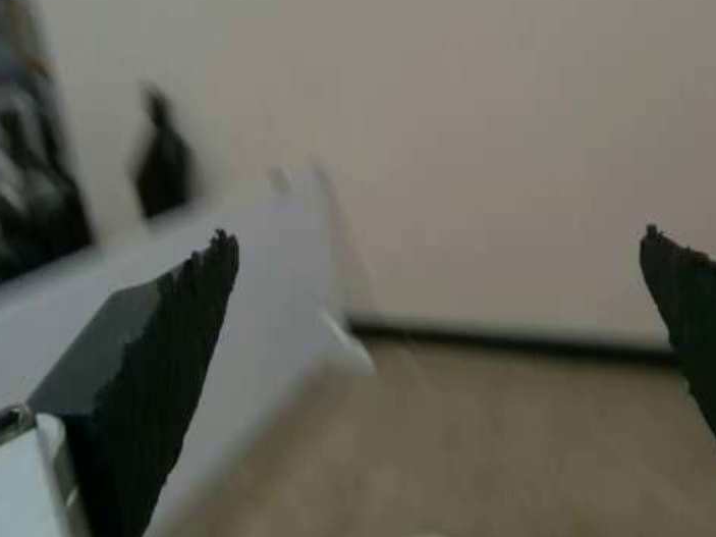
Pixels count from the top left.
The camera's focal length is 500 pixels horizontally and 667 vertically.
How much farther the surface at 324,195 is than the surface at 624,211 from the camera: thirty-nine centimetres.
